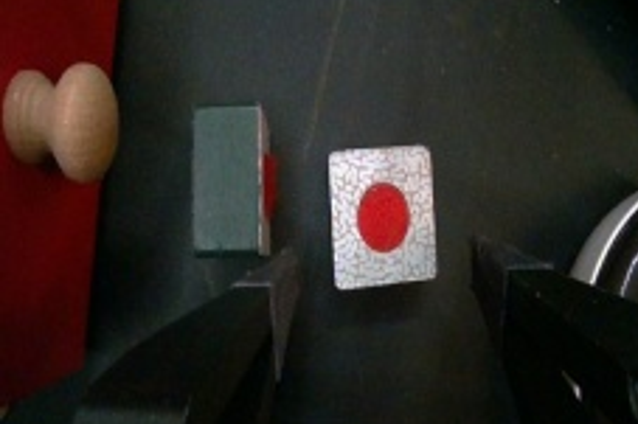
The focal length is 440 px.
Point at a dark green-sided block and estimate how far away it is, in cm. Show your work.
Location: (231, 175)
Endpoints: (192, 179), (262, 179)
Span in pixels = 262 - 192 = 70 px
Actual span ≈ 2.2 cm
Distance from the camera = focal length * actual span / span in pixels = 440 * 2.2 / 70 = 13.8 cm
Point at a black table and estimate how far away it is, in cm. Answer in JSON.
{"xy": [535, 85], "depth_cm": 19.0}
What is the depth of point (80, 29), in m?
0.139
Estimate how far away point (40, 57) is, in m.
0.119
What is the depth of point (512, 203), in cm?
18.5
